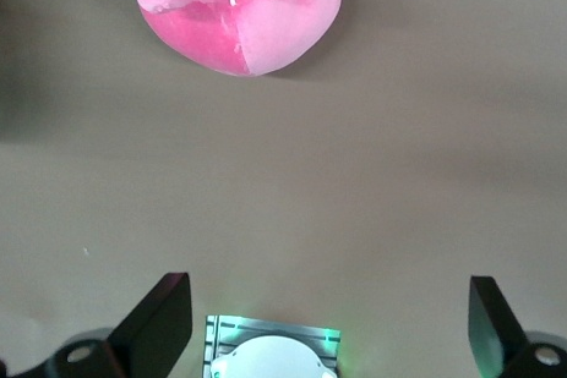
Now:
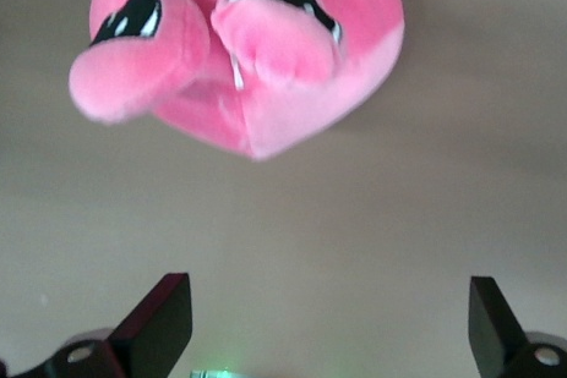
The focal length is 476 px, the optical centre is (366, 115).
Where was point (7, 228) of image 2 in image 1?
[61, 185]
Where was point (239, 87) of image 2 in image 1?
[233, 5]
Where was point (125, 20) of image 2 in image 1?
out of view
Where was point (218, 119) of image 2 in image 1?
[221, 31]
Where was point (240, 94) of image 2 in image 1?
[234, 9]
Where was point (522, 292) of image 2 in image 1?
[471, 213]
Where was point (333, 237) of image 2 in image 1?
[314, 173]
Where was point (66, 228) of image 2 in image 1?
[106, 182]
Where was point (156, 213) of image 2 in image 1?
[176, 162]
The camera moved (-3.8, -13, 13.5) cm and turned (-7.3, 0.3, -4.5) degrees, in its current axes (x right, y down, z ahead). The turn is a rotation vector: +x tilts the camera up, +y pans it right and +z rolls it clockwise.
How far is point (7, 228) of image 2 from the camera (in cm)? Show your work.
Match in image 1: (61, 185)
Lens distortion: small
Without the rotation = (61, 185) rotated by (7.3, -0.3, 4.5) degrees = (58, 100)
Shift in y = 100 - 228 = -128 px
Pixels from centre = 100 - 115 = -15 px
Depth = (focal length * move down - pixels from centre * move ahead) / shift = (476 * (-13) - (-15) * 13.5) / (-128) = (-6188 - (-202.5)) / (-128) = -5985.5 / (-128) = 46.8 cm
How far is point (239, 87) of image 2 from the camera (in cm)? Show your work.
Match in image 1: (233, 5)
Lens distortion: small
Without the rotation = (233, 5) rotated by (7.3, -0.3, 4.5) degrees = (237, -72)
Shift in y = -72 - 87 = -159 px
Pixels from centre = -72 - 115 = -187 px
Depth = (focal length * move down - pixels from centre * move ahead) / shift = (476 * (-13) - (-187) * 13.5) / (-159) = (-6188 - (-2524.5)) / (-159) = -3663.5 / (-159) = 23.0 cm
